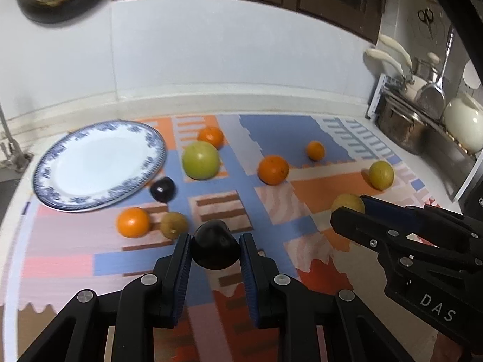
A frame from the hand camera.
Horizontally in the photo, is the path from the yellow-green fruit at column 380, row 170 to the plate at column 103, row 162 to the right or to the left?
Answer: Left
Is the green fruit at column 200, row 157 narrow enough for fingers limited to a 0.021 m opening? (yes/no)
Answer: No
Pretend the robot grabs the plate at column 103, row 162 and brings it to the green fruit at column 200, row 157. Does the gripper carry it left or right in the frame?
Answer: Right
